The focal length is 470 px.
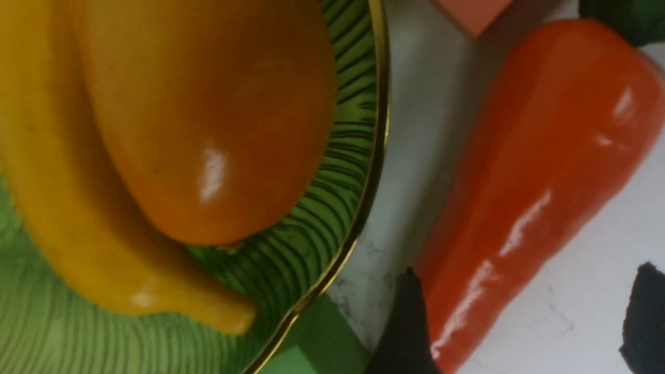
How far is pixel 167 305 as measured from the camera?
0.522 ft

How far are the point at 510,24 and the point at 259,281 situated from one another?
0.12 meters

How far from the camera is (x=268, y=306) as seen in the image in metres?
0.16

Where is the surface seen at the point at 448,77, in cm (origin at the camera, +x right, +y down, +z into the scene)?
(3.4, -3.8, 15.2)

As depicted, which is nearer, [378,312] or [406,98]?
[406,98]

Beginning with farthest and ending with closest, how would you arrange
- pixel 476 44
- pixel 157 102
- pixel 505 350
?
pixel 505 350 → pixel 476 44 → pixel 157 102

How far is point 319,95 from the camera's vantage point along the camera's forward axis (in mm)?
127

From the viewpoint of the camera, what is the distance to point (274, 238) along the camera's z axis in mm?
163

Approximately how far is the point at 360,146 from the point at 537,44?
0.05 metres

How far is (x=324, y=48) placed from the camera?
127mm

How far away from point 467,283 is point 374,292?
0.05m

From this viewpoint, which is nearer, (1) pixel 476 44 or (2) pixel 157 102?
(2) pixel 157 102

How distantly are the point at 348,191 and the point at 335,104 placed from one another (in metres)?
0.03

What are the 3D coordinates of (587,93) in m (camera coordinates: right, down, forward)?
(0.057, -0.024, 0.110)

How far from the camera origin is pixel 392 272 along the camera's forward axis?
0.17 metres

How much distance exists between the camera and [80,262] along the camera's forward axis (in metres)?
0.16

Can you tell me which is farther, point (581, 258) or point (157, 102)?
point (581, 258)

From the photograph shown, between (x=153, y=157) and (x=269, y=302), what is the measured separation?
62 mm

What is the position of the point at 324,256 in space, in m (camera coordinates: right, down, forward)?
(-0.005, 0.018, 0.139)

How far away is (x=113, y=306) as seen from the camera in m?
0.16

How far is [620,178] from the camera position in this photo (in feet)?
0.38

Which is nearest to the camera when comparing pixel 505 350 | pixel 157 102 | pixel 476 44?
pixel 157 102

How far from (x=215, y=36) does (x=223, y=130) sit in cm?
2.2
